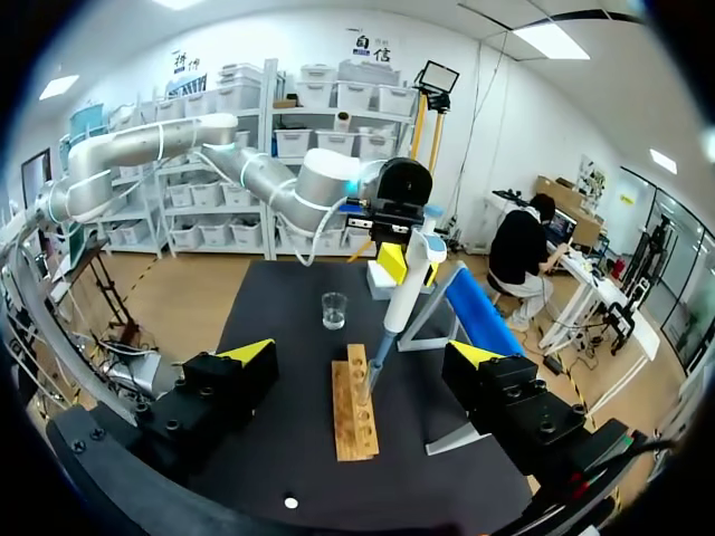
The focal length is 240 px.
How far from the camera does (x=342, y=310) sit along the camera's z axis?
590mm

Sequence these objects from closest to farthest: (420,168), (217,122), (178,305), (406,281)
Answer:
(406,281) → (420,168) → (217,122) → (178,305)

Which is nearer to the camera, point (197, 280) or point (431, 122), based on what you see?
point (197, 280)

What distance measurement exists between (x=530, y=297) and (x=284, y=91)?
2811mm

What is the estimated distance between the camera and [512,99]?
6.247 ft

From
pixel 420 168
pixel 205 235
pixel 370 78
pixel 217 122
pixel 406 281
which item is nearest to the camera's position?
pixel 406 281

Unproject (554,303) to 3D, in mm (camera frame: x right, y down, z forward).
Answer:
(2180, 481, 1980)

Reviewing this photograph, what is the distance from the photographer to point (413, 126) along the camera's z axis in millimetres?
1574

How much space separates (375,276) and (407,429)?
0.458 metres

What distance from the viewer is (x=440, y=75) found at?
1209mm

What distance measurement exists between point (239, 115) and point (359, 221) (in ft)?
6.011

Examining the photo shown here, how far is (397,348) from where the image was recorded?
581 millimetres

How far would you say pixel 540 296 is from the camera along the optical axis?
1447mm

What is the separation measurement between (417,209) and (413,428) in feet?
1.413

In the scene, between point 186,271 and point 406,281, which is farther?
point 186,271

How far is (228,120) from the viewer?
0.474m

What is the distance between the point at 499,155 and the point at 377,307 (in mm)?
2690

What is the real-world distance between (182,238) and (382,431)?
239.3 cm

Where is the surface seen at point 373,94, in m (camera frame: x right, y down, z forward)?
(0.092, -1.334, 1.549)

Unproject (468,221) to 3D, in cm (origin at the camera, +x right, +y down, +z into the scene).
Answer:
(135.0, -49.7, 275.4)

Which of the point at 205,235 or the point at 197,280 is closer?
the point at 197,280

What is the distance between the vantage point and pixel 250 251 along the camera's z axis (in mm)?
2076

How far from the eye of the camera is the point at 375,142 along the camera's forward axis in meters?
1.660
